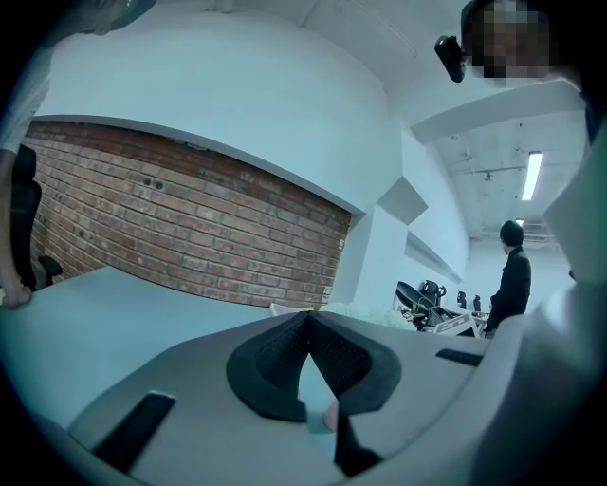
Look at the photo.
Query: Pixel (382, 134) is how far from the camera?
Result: roughly 83.7 cm
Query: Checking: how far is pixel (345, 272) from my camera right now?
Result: roughly 83.7 cm
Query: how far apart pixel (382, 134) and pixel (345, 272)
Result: roughly 103.4 cm
